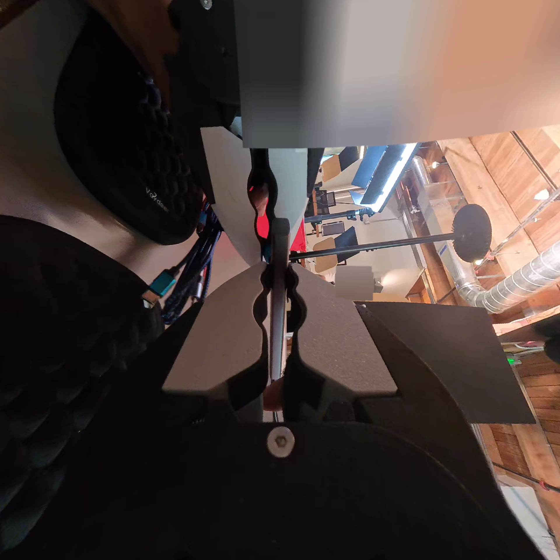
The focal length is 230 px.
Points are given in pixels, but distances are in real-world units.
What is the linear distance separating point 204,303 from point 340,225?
3476mm

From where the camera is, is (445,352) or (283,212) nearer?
(283,212)

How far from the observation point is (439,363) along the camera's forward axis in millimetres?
580

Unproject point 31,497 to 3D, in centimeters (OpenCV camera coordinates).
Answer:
(-9.3, 8.1, 8.8)

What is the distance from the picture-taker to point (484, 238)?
1522mm

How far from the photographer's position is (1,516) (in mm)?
80

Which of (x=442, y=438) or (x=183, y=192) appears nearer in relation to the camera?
(x=442, y=438)

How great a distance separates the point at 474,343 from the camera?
0.62 metres

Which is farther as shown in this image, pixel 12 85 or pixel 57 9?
pixel 57 9

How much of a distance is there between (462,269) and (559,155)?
1465 millimetres

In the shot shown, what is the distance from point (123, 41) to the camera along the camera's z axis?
15.5 centimetres

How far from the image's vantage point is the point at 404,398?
6.2 cm

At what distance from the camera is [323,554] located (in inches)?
1.45

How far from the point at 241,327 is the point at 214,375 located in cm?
2.0

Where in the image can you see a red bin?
(299, 241)

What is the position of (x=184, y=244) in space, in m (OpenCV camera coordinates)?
(-0.096, -0.036, 0.237)

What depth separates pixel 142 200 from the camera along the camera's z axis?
0.530 feet

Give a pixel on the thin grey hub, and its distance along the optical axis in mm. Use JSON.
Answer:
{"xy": [278, 303], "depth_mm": 139}

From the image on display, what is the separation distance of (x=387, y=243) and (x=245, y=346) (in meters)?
1.88
